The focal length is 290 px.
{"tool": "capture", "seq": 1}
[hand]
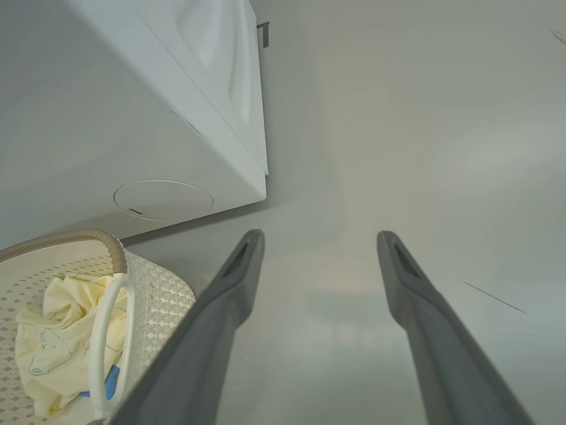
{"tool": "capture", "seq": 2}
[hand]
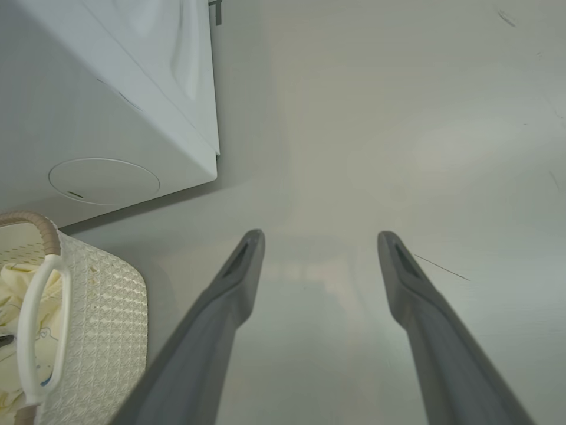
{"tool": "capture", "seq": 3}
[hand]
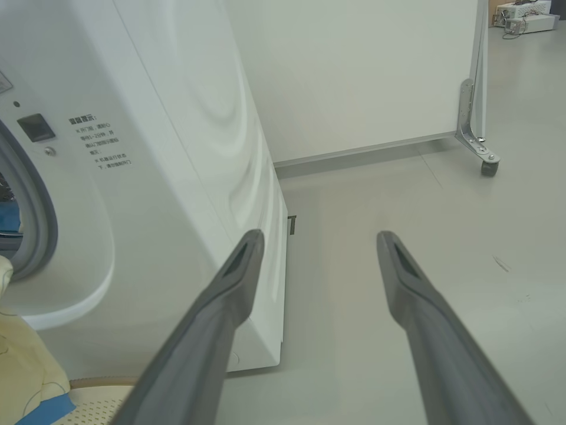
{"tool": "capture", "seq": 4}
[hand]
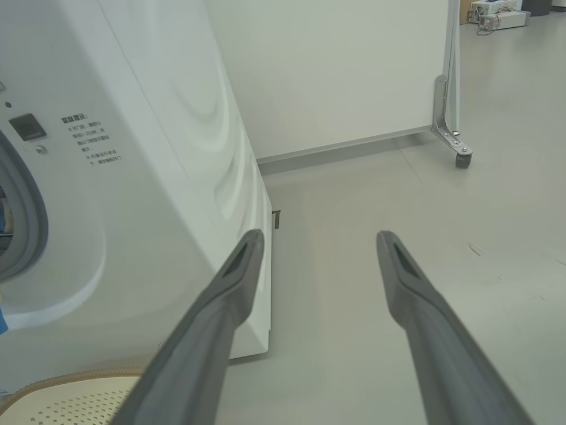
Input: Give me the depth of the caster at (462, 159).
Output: roughly 83.0 centimeters
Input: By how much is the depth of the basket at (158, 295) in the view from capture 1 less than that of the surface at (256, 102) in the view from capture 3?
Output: 55.8 centimeters
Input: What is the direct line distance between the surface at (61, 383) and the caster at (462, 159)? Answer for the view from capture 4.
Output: roughly 104.0 centimeters
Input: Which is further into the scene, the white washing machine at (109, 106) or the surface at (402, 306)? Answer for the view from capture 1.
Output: the white washing machine at (109, 106)
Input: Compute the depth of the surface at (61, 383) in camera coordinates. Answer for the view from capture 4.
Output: roughly 43.7 centimeters
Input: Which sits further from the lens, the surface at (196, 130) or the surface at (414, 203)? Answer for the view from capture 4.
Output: the surface at (414, 203)
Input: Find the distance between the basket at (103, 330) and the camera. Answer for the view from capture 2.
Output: roughly 28.7 centimeters
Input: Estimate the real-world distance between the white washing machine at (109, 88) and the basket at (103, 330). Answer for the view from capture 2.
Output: roughly 22.1 centimeters
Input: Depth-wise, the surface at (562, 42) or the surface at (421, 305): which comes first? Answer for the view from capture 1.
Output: the surface at (421, 305)
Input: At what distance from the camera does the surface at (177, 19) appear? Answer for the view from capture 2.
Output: roughly 38.5 centimeters
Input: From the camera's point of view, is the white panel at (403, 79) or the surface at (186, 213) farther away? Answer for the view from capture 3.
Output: the white panel at (403, 79)
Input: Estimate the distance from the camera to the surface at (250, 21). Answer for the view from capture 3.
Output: roughly 74.7 centimeters
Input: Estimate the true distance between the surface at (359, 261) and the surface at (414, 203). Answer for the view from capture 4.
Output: roughly 25.7 centimeters
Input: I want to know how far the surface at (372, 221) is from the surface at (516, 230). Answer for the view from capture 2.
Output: roughly 15.5 centimeters
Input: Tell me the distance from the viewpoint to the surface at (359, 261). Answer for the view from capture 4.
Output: roughly 66.6 centimeters
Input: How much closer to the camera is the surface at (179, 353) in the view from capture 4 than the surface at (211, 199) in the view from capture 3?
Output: 27.8 centimeters
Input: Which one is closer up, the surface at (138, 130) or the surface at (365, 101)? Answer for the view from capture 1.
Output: the surface at (138, 130)
